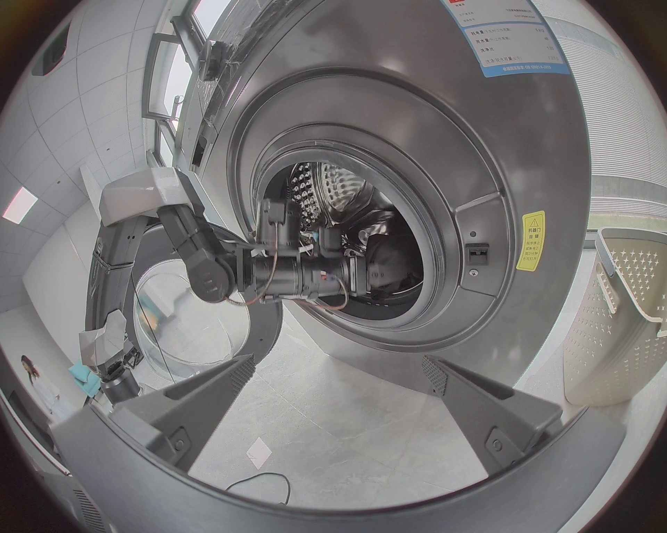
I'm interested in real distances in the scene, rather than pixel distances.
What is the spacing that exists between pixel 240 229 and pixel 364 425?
609 mm

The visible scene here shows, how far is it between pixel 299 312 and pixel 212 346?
0.25 metres

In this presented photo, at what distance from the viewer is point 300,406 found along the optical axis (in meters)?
0.52

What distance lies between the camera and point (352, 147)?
14.0cm

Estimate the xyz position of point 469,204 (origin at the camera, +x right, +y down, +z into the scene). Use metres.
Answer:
(0.107, -0.049, 0.118)

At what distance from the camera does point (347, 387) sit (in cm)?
52.4

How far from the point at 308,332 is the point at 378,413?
33.4 centimetres

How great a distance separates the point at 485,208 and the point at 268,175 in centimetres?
24.5

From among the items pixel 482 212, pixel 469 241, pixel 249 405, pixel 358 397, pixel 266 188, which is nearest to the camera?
pixel 482 212

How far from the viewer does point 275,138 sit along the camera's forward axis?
0.18 metres

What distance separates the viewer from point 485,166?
0.298 ft

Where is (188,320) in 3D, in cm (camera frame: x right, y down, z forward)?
(-33.8, 12.7, 34.0)

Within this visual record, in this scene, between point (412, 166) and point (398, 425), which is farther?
point (398, 425)

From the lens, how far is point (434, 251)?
16.0cm

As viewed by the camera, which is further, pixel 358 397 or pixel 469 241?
pixel 358 397

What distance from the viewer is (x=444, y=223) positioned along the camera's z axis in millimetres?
141

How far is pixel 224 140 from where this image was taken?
0.689 ft

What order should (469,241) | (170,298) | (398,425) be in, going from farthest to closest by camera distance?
1. (398,425)
2. (170,298)
3. (469,241)

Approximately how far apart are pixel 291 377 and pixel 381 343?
0.49 m

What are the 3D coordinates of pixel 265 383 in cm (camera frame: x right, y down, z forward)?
(-29.0, 49.6, 65.5)

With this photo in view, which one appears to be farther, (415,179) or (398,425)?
(398,425)

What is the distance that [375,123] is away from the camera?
0.12m

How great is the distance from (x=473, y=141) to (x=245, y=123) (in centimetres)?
24.4
